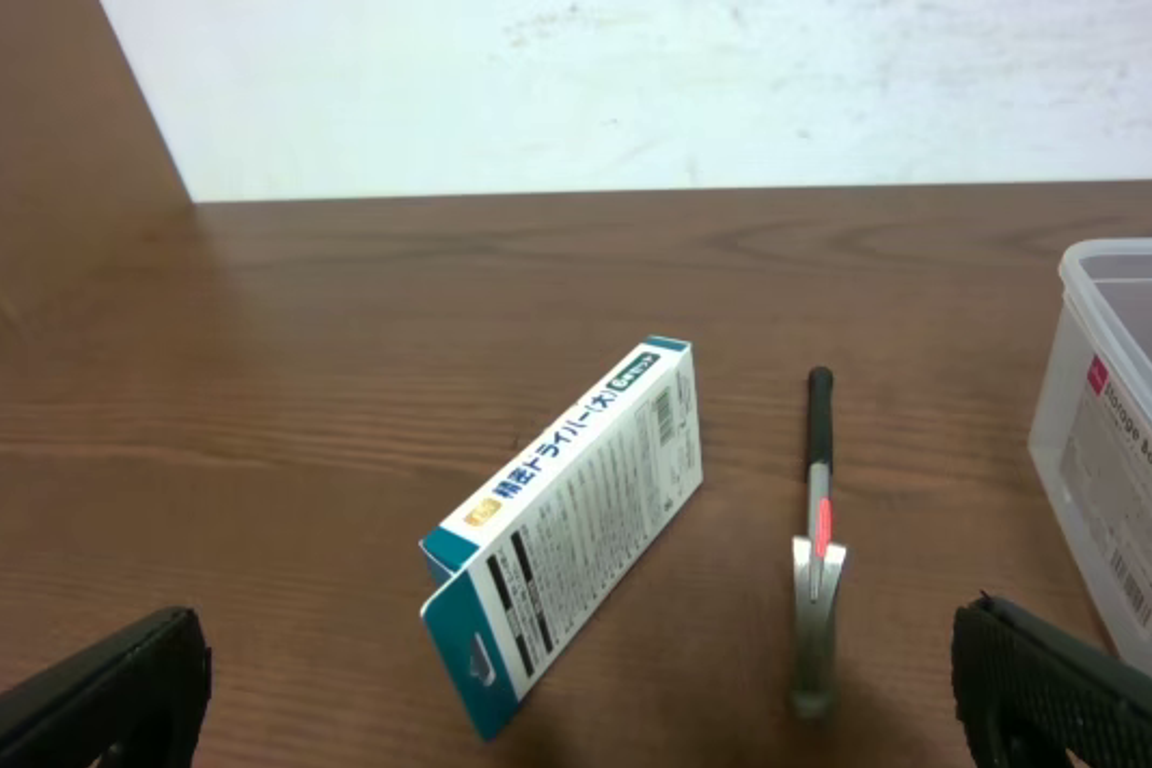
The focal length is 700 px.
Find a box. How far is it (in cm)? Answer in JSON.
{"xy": [549, 531], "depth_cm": 23.6}
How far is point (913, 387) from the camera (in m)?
0.371
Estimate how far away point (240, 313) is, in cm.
50.4
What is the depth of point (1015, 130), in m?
0.533
